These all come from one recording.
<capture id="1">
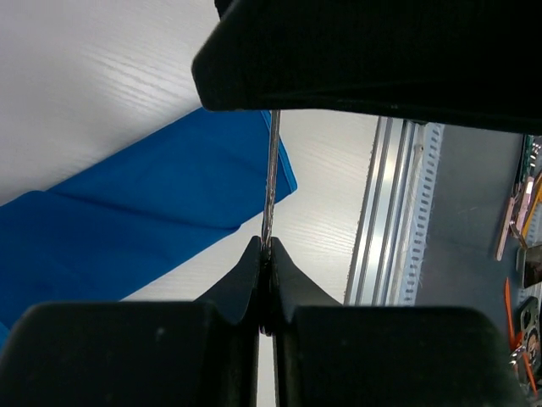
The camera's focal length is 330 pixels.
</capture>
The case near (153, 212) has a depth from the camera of 24.2 centimeters.
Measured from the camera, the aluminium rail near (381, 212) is 40.6 centimeters away.
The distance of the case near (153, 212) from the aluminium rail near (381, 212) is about 27.5 centimeters.
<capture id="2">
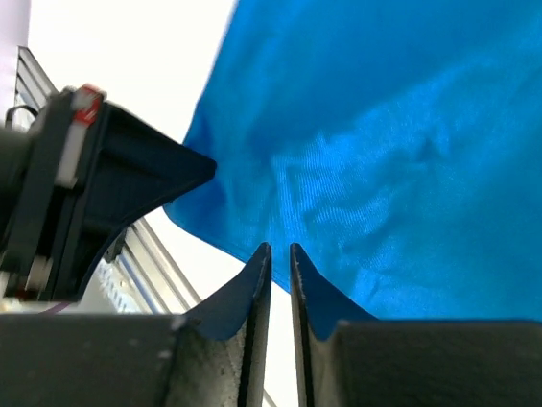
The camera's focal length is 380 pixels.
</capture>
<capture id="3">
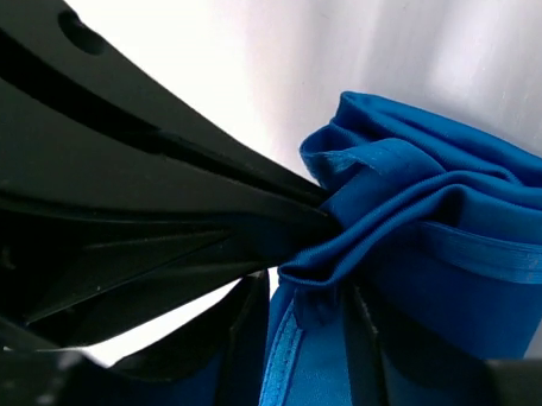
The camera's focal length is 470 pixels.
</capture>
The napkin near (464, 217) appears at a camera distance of 9.9 centimeters.
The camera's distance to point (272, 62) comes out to 17.0 centimeters.
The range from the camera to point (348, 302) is 11.8 centimeters.
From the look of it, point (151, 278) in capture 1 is 24.5 centimeters from the camera.
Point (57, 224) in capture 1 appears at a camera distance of 20.8 centimeters.
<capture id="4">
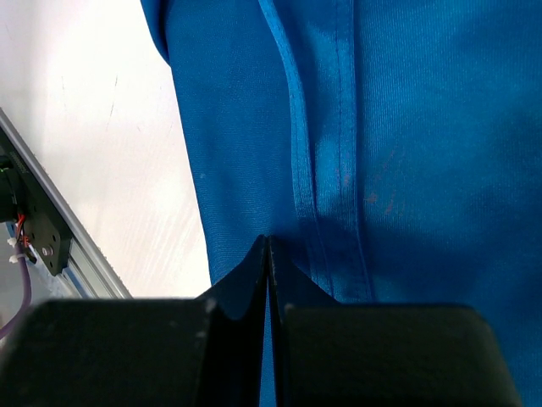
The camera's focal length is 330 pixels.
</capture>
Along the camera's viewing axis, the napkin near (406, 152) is 10.7 centimeters out.
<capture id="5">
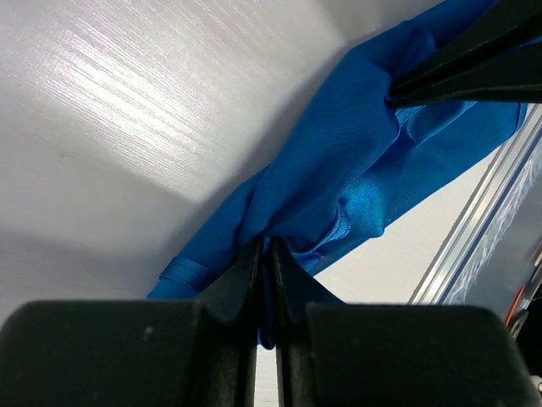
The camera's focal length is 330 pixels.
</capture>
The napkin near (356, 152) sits 14.5 centimeters from the camera.
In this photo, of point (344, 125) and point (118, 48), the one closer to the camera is point (118, 48).
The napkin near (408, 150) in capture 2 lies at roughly 17.9 centimeters from the camera.
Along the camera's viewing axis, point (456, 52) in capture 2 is 16.2 centimeters out.
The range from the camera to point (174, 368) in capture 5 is 3.1 centimeters.
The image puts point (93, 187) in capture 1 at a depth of 22.1 centimeters.
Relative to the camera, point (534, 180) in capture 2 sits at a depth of 14.7 centimeters.
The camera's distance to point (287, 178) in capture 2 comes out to 22.9 centimeters.
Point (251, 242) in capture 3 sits 11.0 centimeters from the camera.
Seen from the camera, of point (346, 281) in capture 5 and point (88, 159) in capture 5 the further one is point (346, 281) in capture 5.
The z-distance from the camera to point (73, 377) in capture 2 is 3.1 centimeters.
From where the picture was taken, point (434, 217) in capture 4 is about 10.7 centimeters away.
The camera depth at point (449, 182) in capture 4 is 10.2 centimeters.
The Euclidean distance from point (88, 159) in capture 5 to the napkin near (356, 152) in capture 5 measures 10.3 centimeters.
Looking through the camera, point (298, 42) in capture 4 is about 11.8 centimeters away.
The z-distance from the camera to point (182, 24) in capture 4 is 14.3 centimeters.
